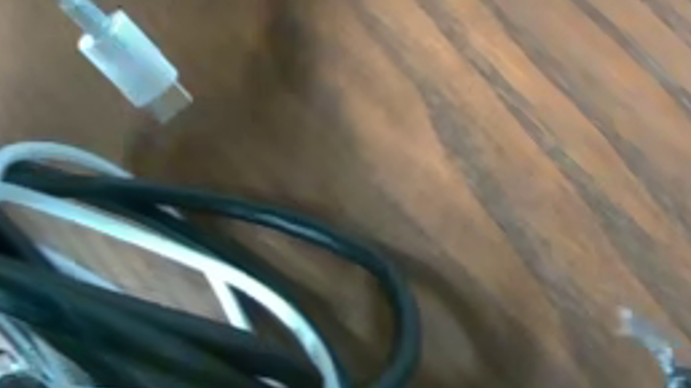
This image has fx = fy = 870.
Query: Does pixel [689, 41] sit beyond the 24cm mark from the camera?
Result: no
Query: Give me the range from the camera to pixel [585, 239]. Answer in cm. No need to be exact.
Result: 18cm
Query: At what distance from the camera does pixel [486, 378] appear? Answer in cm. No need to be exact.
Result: 17cm
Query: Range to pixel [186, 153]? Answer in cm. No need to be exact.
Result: 19cm
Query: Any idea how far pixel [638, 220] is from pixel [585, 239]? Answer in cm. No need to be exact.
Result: 1cm
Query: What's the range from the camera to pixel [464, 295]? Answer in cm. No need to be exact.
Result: 18cm
